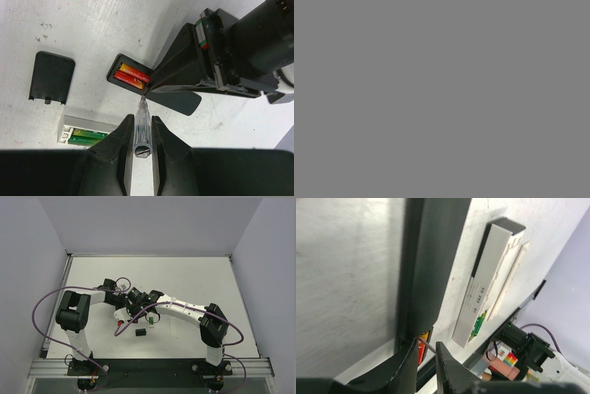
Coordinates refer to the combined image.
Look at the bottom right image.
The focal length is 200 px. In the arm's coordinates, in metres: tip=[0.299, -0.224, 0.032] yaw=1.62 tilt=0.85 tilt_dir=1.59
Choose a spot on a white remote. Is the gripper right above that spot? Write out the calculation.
White remote: at (484, 283)
Where the gripper would land: (418, 338)
Gap right in the image: about 0.083 m
Gap up in the image: about 0.004 m
Image right, in the arm's axes = (cos(yaw), sin(yaw)) = (cos(1.62), sin(1.62)) = (-0.049, 0.999)
Image up, in the arm's axes = (-sin(yaw), cos(yaw)) = (-0.999, -0.049)
Move = gap right * image right + gap up * image up = 0.083 * (-0.049, 0.999) + 0.004 * (-0.999, -0.049) = (-0.008, 0.083) m
Goal = tip + move = (0.299, -0.224) + (-0.008, 0.083) = (0.291, -0.141) m
Distance to move = sqrt((-0.008)^2 + 0.083^2) = 0.083 m
Lined up (within 0.02 m)? 0.083 >= 0.02, so no
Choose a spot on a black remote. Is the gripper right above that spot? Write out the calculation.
Black remote: at (429, 259)
Where the gripper would land: (418, 338)
Gap right in the image: about 0.012 m
Gap up in the image: about 0.064 m
Image right, in the arm's axes = (cos(yaw), sin(yaw)) = (cos(1.62), sin(1.62)) = (-0.049, 0.999)
Image up, in the arm's axes = (-sin(yaw), cos(yaw)) = (-0.999, -0.049)
Move = gap right * image right + gap up * image up = 0.012 * (-0.049, 0.999) + 0.064 * (-0.999, -0.049) = (-0.065, 0.009) m
Goal = tip + move = (0.299, -0.224) + (-0.065, 0.009) = (0.234, -0.215) m
Distance to move = sqrt((-0.065)^2 + 0.009^2) = 0.066 m
Lined up (within 0.02 m)? 0.066 >= 0.02, so no
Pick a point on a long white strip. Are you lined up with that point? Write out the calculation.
Long white strip: at (509, 280)
Where the gripper would land: (418, 338)
Gap right in the image: about 0.209 m
Gap up in the image: about -0.081 m, ignoring height (the point only appears above the landing spot because of the viewpoint)
Image right, in the arm's axes = (cos(yaw), sin(yaw)) = (cos(1.62), sin(1.62)) = (-0.049, 0.999)
Image up, in the arm's axes = (-sin(yaw), cos(yaw)) = (-0.999, -0.049)
Move = gap right * image right + gap up * image up = 0.209 * (-0.049, 0.999) + (-0.081) * (-0.999, -0.049) = (0.071, 0.213) m
Goal = tip + move = (0.299, -0.224) + (0.071, 0.213) = (0.370, -0.011) m
Distance to move = sqrt(0.071^2 + 0.213^2) = 0.225 m
Lined up (within 0.02 m)? 0.225 >= 0.02, so no
